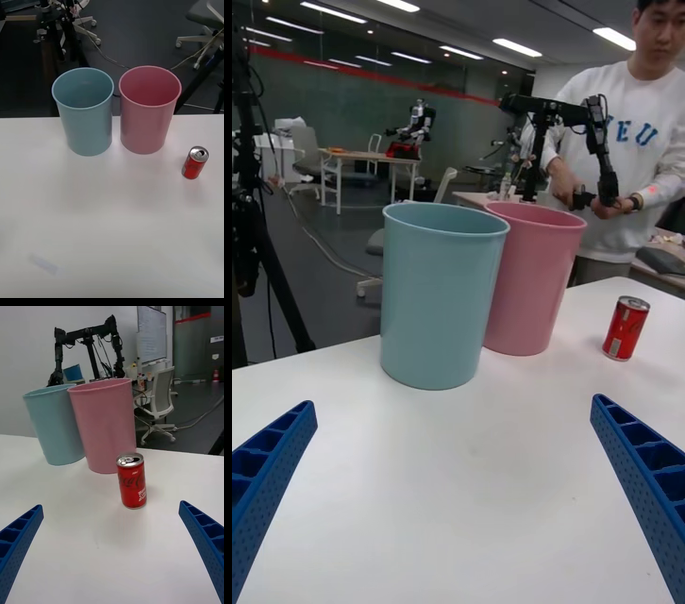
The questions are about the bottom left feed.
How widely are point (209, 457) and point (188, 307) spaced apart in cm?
716.7

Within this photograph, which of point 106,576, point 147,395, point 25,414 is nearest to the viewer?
point 106,576

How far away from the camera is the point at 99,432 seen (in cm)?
43.7

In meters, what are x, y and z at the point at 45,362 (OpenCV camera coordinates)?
(-0.657, -0.968, 1.855)

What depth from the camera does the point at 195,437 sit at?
100.21 inches

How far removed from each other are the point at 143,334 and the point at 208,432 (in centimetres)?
205.6

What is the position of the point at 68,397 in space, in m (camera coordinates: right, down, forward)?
(-0.116, -0.164, 0.503)

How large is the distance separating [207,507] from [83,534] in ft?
0.769

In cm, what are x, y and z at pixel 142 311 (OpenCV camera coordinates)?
(54.0, -243.7, 302.6)

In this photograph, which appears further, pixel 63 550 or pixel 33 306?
pixel 33 306

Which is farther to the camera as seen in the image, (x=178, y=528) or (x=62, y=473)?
(x=62, y=473)

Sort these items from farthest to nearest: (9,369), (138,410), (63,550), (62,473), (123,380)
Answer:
(138,410) > (9,369) > (62,473) > (123,380) > (63,550)

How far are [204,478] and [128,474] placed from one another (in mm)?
210

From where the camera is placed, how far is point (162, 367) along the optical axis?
14.539ft

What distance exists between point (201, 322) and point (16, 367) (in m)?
6.111

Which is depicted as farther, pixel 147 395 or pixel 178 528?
pixel 147 395

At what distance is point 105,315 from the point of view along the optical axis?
2641mm

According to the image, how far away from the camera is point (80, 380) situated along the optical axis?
2.028 m

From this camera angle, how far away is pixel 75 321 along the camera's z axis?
2.138 meters

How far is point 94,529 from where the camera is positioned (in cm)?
33.7

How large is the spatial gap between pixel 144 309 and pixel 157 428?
2175 mm

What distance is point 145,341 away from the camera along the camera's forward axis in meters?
3.300

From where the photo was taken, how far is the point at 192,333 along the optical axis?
5650 mm
